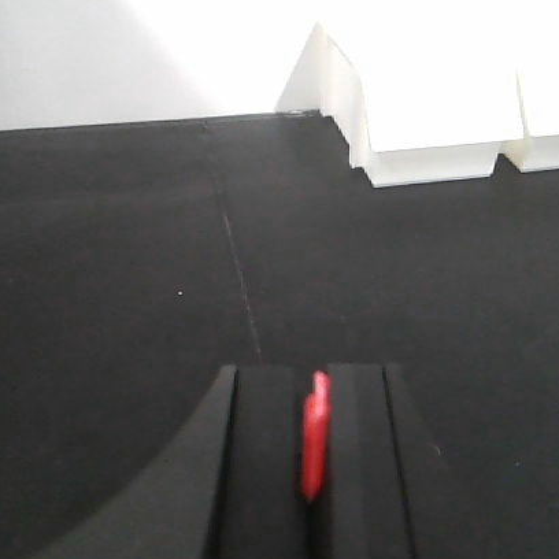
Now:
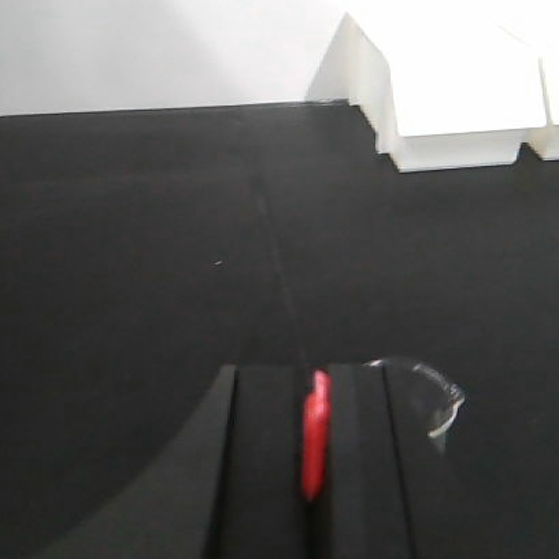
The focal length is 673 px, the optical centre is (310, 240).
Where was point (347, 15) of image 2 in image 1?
[318, 26]
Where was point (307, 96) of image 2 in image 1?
[278, 107]
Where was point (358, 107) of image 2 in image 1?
[331, 118]
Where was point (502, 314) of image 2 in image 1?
[482, 341]
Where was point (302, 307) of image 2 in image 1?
[270, 339]
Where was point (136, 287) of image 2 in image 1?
[92, 320]
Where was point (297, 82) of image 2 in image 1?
[267, 93]
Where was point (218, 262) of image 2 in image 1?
[181, 290]
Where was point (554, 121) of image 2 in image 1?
[531, 132]
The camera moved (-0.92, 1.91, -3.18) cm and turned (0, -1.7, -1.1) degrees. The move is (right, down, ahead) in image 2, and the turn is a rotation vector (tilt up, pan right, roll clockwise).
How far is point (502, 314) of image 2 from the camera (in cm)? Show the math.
Same point in image 1: (482, 341)
Lens distortion: small
Without the rotation = (482, 341) rotated by (0, 1.7, 1.1) degrees = (501, 345)
Disparity in y = 345 - 314 = 31 px
Pixels from centre = 345 - 240 = 105 px
Depth = (focal length * move down - pixels from centre * move ahead) / disparity = (673 * 1.91 - 105 * (-3.18)) / 31 = (1285.43 - (-333.9)) / 31 = 1619.33 / 31 = 52.2 cm
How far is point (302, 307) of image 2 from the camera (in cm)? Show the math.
Same point in image 1: (270, 339)
Lens distortion: small
Without the rotation = (270, 339) rotated by (0, 1.7, 1.1) degrees = (288, 338)
Disparity in y = 338 - 307 = 31 px
Pixels from centre = 338 - 240 = 98 px
Depth = (focal length * move down - pixels from centre * move ahead) / disparity = (673 * 1.91 - 98 * (-3.18)) / 31 = (1285.43 - (-311.64)) / 31 = 1597.07 / 31 = 51.5 cm
